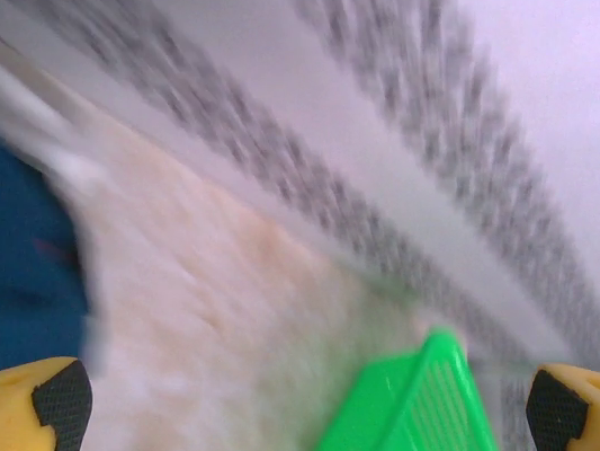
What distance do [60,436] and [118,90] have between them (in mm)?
262

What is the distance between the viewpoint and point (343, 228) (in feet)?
1.432

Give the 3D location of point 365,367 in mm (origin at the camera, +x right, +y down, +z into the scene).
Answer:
(78, 168, 526)

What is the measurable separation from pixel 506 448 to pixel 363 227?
0.601m

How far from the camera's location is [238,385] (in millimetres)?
373

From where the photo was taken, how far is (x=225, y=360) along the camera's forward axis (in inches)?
14.45

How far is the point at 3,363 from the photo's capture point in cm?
16.6

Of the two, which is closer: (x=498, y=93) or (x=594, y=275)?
(x=498, y=93)

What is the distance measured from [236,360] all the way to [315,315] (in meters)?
0.118

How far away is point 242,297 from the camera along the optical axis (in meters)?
0.393

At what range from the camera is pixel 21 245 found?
170mm

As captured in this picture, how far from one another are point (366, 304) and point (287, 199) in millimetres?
218

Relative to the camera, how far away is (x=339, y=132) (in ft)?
1.010

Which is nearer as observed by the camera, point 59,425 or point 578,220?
point 59,425

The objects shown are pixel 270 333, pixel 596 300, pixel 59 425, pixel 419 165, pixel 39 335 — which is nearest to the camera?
pixel 59 425

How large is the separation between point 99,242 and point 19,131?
90 millimetres

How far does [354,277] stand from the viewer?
54.1 centimetres

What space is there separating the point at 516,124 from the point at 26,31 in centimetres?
30.4

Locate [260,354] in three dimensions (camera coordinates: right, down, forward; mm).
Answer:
(-35, 115, 398)

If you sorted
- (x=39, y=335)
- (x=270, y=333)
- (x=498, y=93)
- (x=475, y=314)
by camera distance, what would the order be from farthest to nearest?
(x=475, y=314)
(x=270, y=333)
(x=498, y=93)
(x=39, y=335)

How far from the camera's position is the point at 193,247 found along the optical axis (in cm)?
35.9

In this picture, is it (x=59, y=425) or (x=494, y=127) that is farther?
(x=494, y=127)

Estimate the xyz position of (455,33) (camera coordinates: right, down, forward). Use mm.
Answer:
(79, -98, 223)
